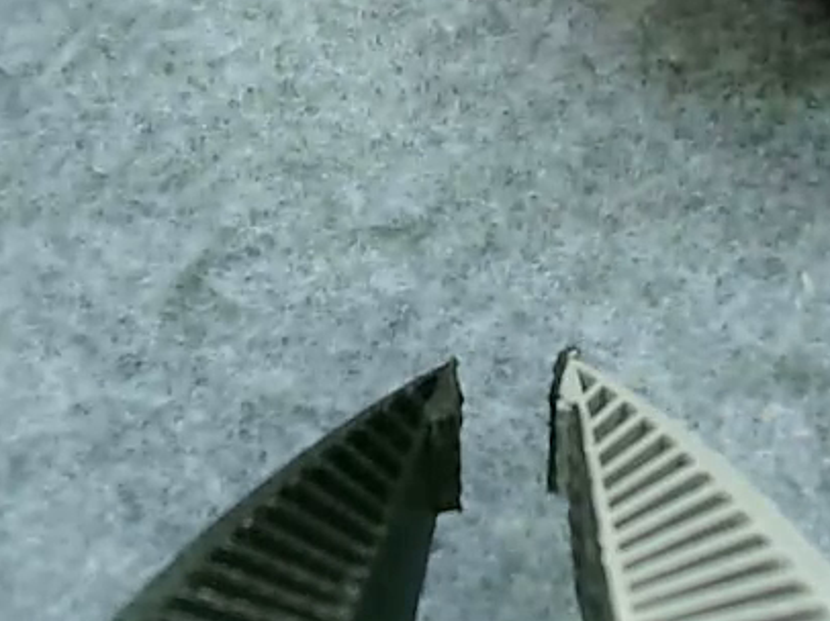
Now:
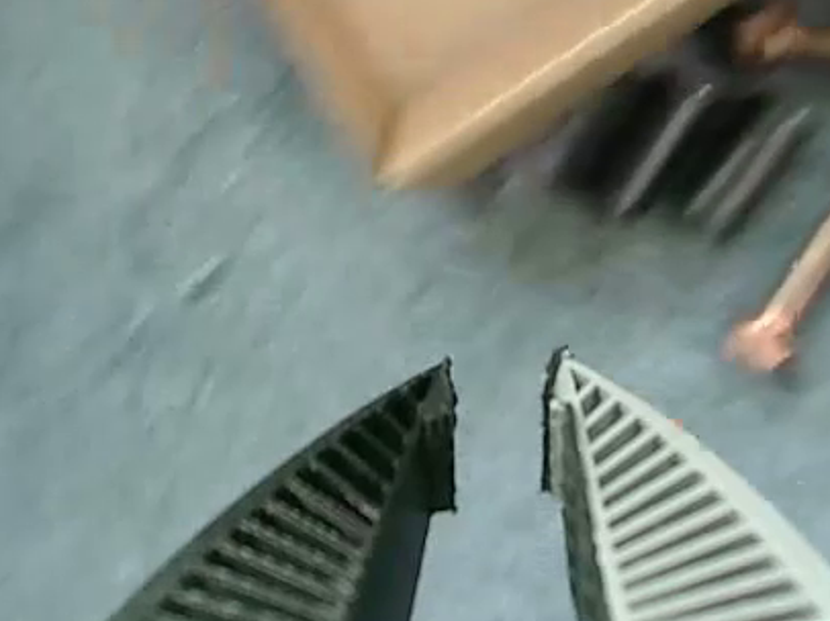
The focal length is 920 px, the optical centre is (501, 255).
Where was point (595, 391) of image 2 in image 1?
on the gripper
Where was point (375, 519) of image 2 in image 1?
on the gripper
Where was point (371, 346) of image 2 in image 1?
[345, 98]
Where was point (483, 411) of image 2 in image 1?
[490, 274]
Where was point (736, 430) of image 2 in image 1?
out of view
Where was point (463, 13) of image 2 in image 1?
out of view
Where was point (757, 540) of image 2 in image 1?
on the gripper
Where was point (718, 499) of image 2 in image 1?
on the gripper
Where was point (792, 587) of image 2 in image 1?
on the gripper
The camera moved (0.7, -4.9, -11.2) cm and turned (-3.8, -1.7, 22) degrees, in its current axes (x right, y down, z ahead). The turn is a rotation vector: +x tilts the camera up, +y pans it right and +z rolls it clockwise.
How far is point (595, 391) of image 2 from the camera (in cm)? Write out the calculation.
Match in image 1: it moves with the camera, so can't triangulate
Estimated depth ≈ 11.9 cm
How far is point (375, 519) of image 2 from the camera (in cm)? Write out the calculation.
Match in image 1: it moves with the camera, so can't triangulate
Estimated depth ≈ 9.8 cm
